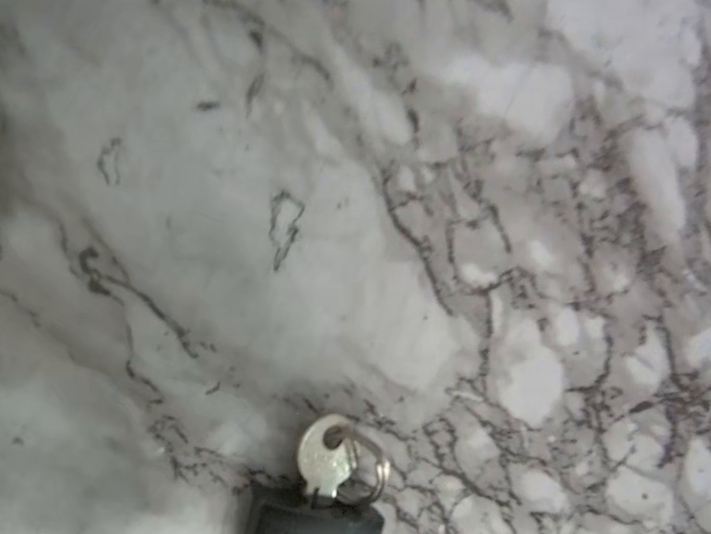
Tell me the width of the key at column 325, row 447 in the real world.
1.5 centimetres
How far do you reckon the marble at column 514, row 167 is from the key at column 325, row 447?
A) 14.1 centimetres B) 8.3 centimetres
B
